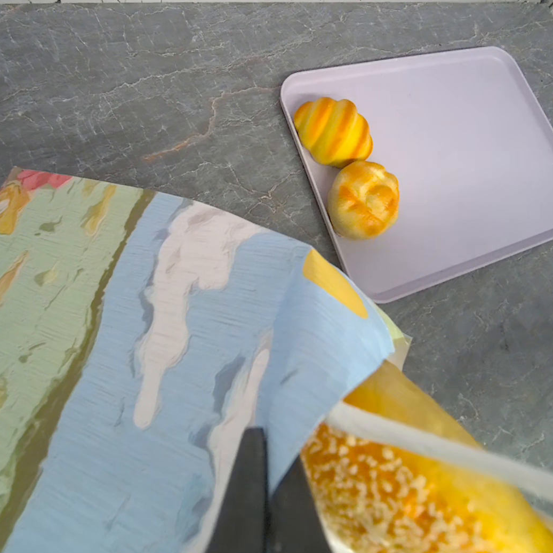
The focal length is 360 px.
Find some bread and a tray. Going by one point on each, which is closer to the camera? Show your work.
Bread: at (365, 187), depth ≈ 36.1 cm
Tray: at (493, 194), depth ≈ 45.7 cm
Comparison: 36.1 < 45.7
Answer: bread
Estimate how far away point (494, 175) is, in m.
0.465
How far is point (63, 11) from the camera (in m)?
0.398
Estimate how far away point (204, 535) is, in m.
0.130
